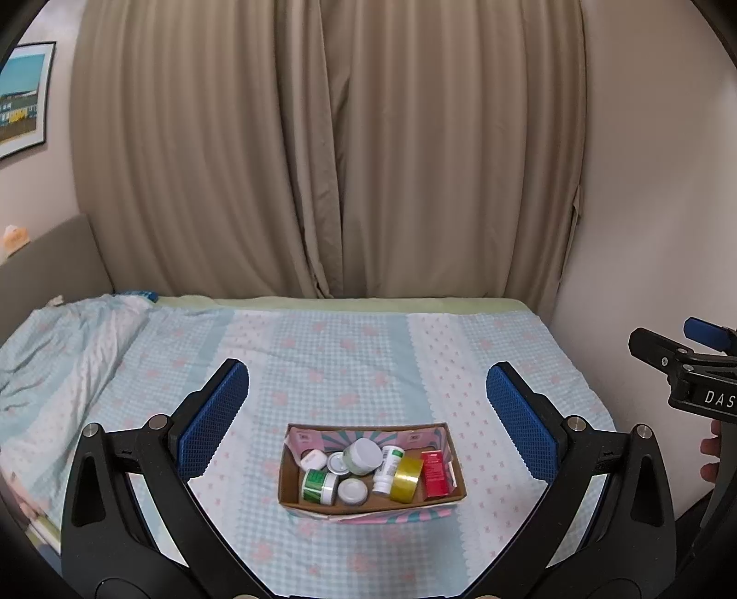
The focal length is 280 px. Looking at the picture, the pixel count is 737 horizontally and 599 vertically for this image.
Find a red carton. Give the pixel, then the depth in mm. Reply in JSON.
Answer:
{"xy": [435, 468], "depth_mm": 465}

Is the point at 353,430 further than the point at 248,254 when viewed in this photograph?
No

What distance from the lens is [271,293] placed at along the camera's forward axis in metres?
1.02

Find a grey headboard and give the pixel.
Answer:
[51,258]

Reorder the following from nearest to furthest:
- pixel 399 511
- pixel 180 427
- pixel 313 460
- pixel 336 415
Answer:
1. pixel 180 427
2. pixel 399 511
3. pixel 313 460
4. pixel 336 415

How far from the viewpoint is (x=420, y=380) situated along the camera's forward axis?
728 mm

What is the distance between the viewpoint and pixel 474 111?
0.72 metres

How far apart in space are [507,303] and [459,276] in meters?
0.27

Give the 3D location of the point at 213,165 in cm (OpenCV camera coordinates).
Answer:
(-51.8, -41.5, 78.8)

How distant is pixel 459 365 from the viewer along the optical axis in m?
0.78

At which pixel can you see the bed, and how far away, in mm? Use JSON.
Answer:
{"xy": [323, 350], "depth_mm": 805}

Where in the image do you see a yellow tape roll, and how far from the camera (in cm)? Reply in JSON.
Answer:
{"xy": [406, 473], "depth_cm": 41.9}

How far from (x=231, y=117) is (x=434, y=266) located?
866mm

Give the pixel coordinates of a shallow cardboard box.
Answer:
[369,505]

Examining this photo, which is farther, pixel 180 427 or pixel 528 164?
pixel 528 164

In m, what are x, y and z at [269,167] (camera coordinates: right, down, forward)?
(-0.309, -0.383, 0.796)

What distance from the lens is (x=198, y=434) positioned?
6.9 centimetres

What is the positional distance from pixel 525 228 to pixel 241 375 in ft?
3.58

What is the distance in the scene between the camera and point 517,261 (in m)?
1.01

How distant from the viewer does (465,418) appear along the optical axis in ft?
2.03

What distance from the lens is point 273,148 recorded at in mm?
761

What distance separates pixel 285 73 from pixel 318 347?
85.6cm

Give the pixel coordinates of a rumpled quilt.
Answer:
(55, 350)
